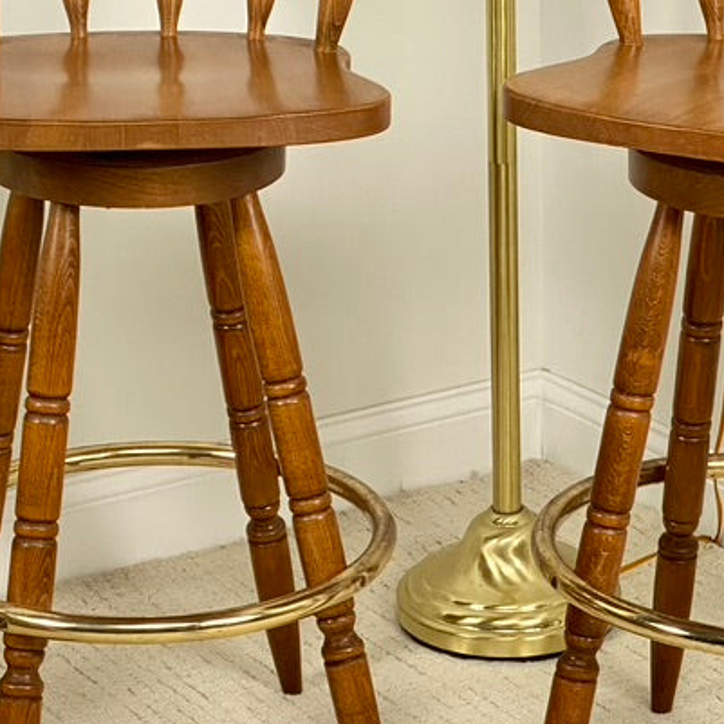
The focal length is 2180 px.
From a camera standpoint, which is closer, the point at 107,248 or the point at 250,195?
the point at 250,195

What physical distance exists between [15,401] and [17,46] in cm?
35

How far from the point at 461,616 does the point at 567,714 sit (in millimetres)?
481

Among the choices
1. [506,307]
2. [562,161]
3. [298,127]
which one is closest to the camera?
[298,127]

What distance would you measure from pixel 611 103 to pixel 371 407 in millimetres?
1075

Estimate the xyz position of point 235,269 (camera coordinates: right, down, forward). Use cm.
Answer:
(-12, -9, 210)

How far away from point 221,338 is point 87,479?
56cm

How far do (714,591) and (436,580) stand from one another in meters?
0.33

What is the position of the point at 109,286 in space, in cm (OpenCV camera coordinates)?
(-30, -9, 258)

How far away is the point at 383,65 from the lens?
8.80 feet

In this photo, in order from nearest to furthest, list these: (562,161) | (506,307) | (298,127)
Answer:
(298,127)
(506,307)
(562,161)

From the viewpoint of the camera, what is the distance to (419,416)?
2.83 m

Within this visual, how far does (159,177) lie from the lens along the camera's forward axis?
1845mm

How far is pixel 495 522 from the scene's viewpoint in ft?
8.08

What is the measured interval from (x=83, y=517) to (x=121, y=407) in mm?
137

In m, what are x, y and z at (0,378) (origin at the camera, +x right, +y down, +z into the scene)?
(-0.33, 0.01, 2.01)

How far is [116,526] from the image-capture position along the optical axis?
2646mm

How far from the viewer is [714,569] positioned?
2589 millimetres

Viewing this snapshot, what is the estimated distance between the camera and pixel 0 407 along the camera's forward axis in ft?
6.59

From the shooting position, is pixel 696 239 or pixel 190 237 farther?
pixel 190 237

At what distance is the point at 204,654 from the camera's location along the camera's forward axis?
2.43 m

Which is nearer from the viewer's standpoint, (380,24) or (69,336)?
(69,336)
